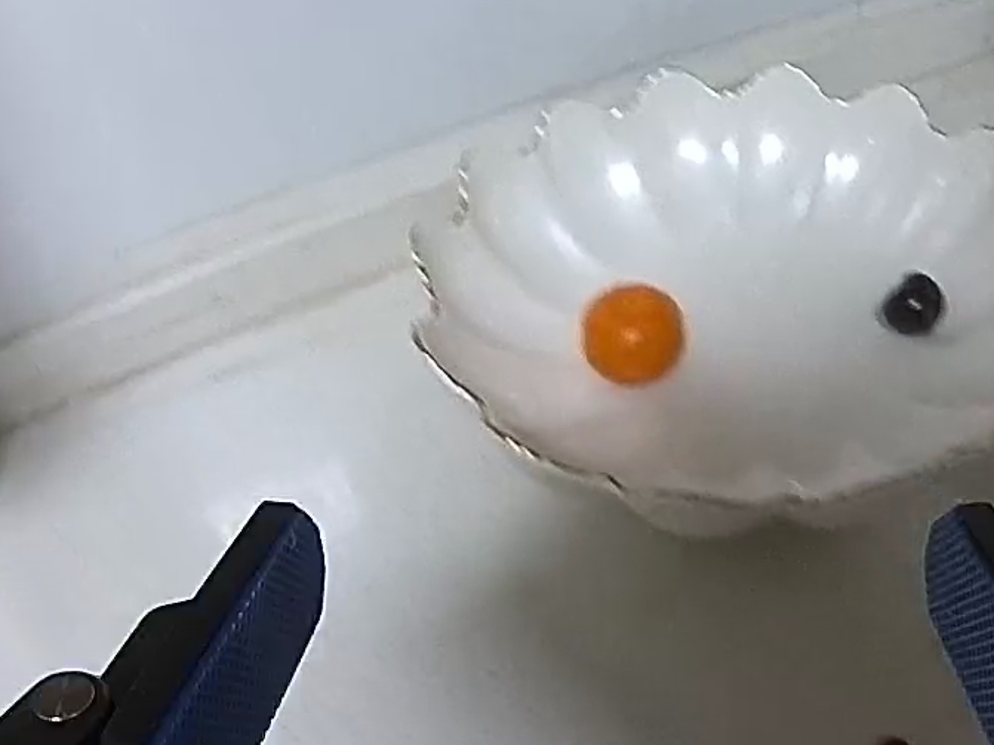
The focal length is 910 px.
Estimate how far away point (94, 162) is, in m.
0.387
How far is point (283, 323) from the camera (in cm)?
46.3
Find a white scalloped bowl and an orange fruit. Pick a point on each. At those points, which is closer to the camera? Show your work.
White scalloped bowl: at (778, 203), depth ≈ 47.3 cm
Orange fruit: at (630, 323), depth ≈ 38.0 cm
Compare the depths: 38.0 < 47.3
Closer to the camera: orange fruit
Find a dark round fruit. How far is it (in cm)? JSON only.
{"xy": [910, 310], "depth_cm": 39.1}
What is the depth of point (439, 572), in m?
0.338
